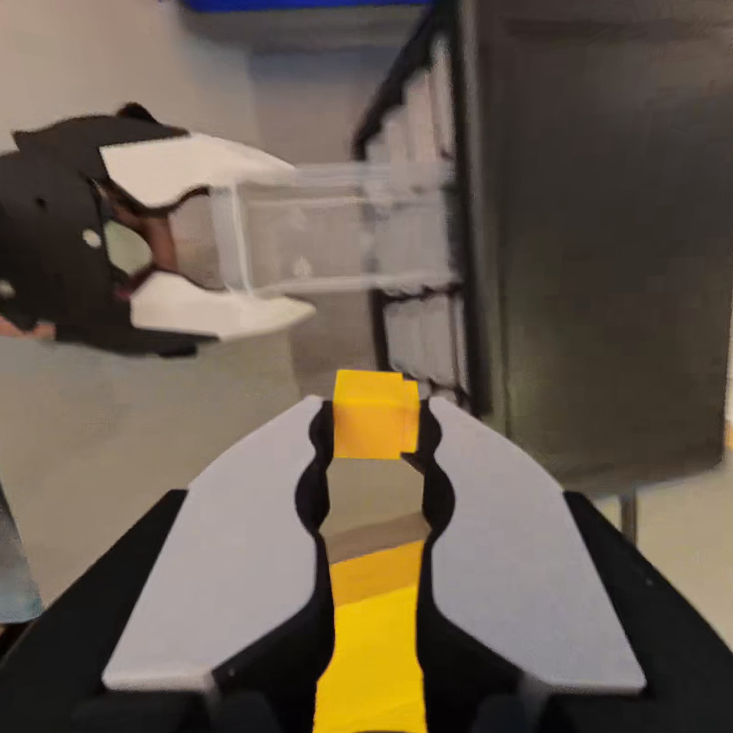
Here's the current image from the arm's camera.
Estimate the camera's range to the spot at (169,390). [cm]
41.8 cm
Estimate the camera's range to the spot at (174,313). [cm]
25.2 cm
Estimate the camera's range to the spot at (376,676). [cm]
47.4 cm
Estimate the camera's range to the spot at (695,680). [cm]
5.6 cm
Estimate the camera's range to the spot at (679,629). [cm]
6.3 cm
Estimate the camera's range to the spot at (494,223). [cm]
24.2 cm
